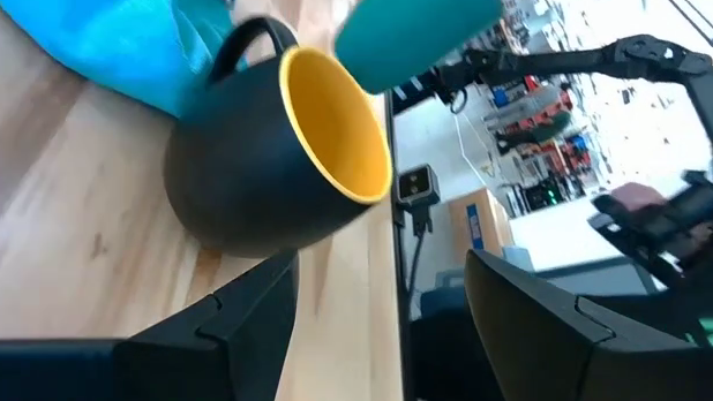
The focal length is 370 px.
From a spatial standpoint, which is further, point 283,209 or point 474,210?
point 474,210

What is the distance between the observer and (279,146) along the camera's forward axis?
163mm

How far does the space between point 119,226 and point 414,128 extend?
3.251 metres

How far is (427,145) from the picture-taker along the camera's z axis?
3413 millimetres

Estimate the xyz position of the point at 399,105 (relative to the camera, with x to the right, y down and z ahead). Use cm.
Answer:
(10.3, -22.8, 89.7)

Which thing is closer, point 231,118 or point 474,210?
point 231,118

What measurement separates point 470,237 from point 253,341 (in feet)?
10.266

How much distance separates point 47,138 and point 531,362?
0.221 metres

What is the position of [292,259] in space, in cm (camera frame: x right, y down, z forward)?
(-1.7, 1.6, 9.8)

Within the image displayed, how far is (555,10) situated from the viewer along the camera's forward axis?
387.0cm

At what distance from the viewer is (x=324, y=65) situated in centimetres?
20.9

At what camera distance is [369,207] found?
186mm

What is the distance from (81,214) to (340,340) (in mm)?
205

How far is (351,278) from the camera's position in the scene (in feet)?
1.138

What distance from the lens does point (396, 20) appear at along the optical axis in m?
0.266

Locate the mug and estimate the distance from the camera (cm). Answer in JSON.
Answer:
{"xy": [272, 165], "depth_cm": 16.6}

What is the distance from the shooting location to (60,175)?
0.177 m

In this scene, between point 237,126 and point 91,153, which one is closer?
point 237,126
